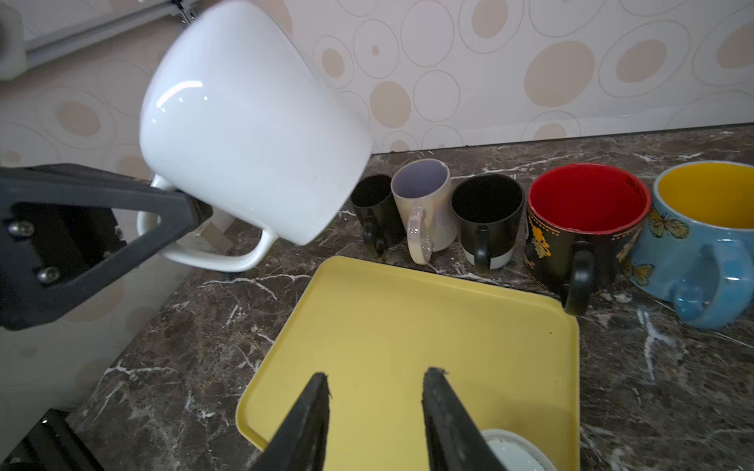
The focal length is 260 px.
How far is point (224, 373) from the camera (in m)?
0.416
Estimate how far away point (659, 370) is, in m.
0.256
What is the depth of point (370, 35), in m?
0.543
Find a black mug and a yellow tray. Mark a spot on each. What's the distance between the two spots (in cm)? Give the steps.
Black mug: pixel (488, 198), depth: about 37.4 cm
Yellow tray: pixel (381, 321), depth: about 38.3 cm
Offset across the image: about 22.5 cm
Depth offset = 38.3 - 37.4 = 0.9 cm
Total distance = sqrt(offset across the image^2 + depth offset^2) = sqrt(22.5^2 + 0.9^2) = 22.5 cm
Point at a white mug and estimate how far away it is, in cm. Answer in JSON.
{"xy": [249, 136], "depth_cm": 11.3}
